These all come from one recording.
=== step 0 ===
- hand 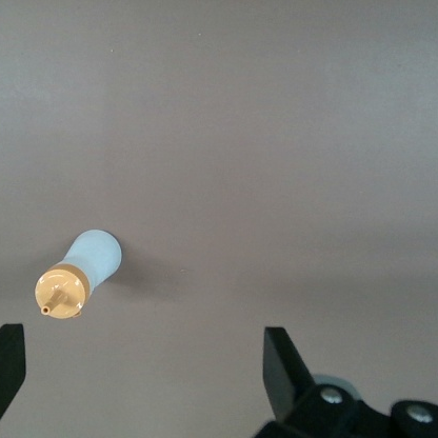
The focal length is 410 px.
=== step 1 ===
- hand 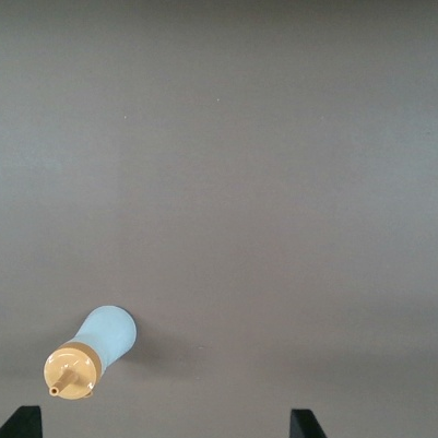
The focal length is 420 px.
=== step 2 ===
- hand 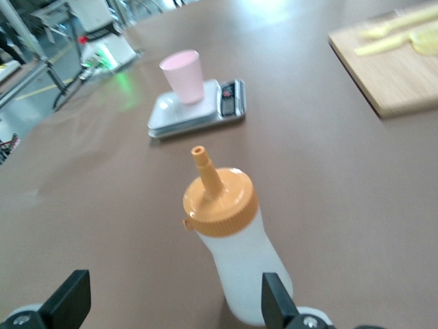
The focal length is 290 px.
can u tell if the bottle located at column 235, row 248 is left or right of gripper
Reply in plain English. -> Relative to the end effector, the bottle located at column 235, row 248 falls on the right.
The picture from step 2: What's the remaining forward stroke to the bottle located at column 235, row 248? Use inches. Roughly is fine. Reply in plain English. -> The forward distance from the fingertips along the tool axis to the bottle located at column 235, row 248 is 2 in.
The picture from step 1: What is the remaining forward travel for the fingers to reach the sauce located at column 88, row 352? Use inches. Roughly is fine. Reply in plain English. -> Along where the gripper points, the separation between its tips and the sauce located at column 88, row 352 is 10 in.
